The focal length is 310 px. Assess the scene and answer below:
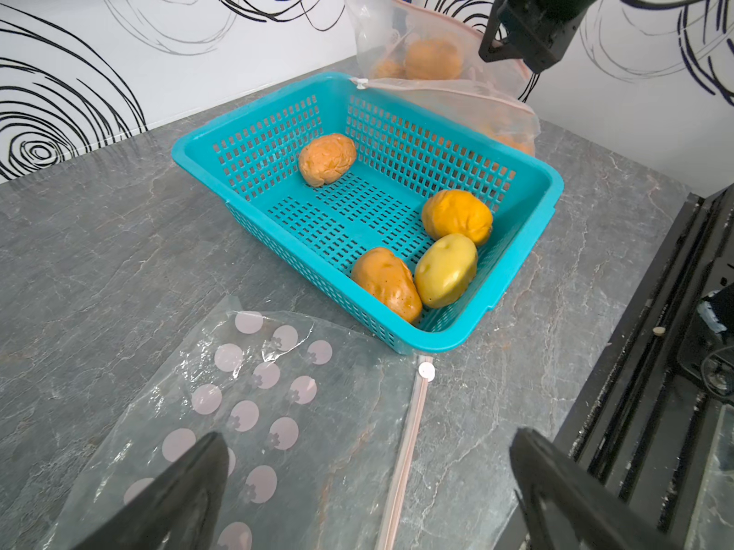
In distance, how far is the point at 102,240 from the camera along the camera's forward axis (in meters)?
0.383

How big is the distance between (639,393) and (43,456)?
54.1 cm

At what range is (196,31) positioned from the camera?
50.7 cm

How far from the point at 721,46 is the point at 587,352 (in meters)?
0.493

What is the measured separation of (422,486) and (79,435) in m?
0.294

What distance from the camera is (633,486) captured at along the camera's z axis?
0.850 ft

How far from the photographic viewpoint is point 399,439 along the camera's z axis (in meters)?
0.269

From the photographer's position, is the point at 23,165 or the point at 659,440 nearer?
the point at 659,440

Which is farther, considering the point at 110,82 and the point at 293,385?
the point at 110,82

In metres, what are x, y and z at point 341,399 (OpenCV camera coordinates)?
(-0.024, 0.109, 0.286)

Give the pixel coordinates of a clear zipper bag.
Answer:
(449, 95)

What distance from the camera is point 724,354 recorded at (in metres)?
0.310

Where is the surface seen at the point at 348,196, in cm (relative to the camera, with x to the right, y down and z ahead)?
(-2.6, -10.6, 44.6)

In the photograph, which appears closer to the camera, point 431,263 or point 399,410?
point 399,410

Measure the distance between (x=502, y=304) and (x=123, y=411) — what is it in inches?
15.40

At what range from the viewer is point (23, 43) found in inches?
15.45

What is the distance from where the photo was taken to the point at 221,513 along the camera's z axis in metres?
0.235

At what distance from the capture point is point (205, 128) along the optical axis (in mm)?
343
